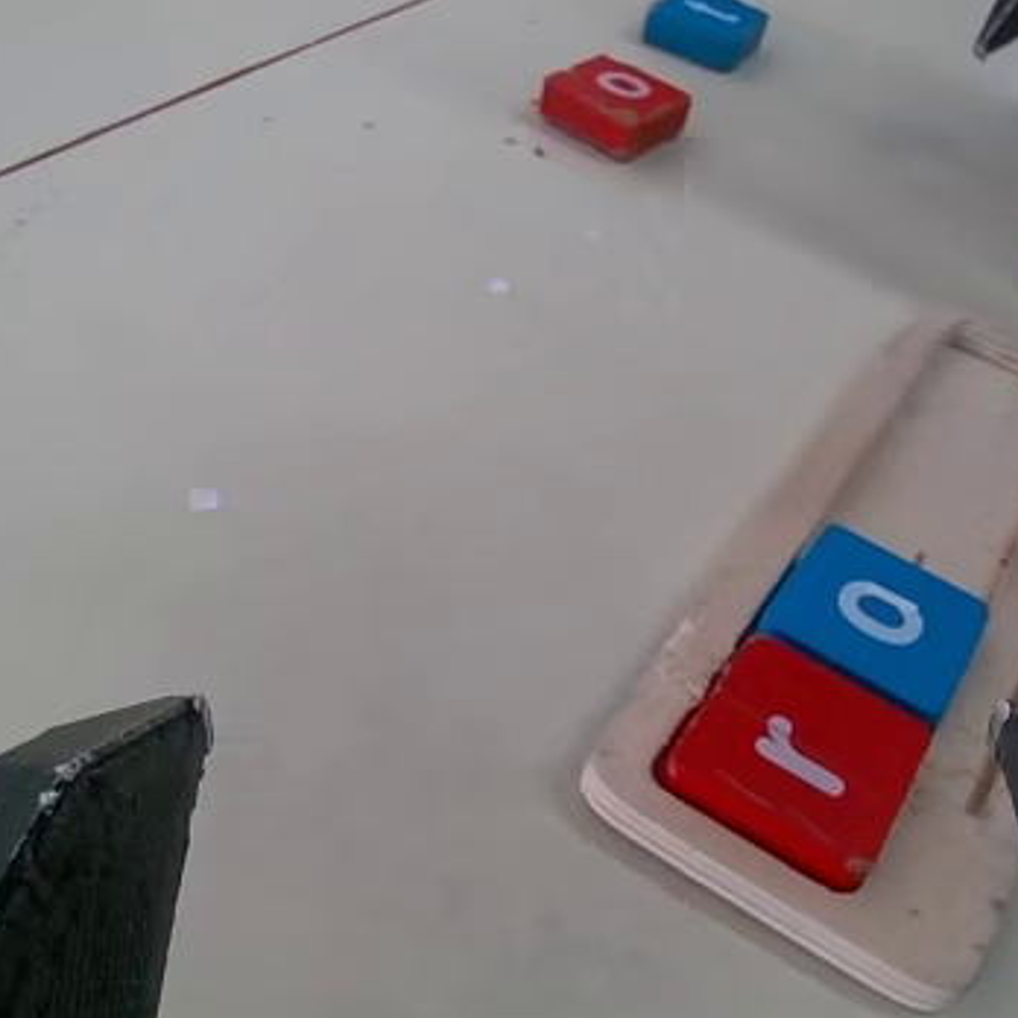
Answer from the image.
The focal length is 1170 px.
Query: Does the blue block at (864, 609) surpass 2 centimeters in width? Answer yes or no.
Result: yes
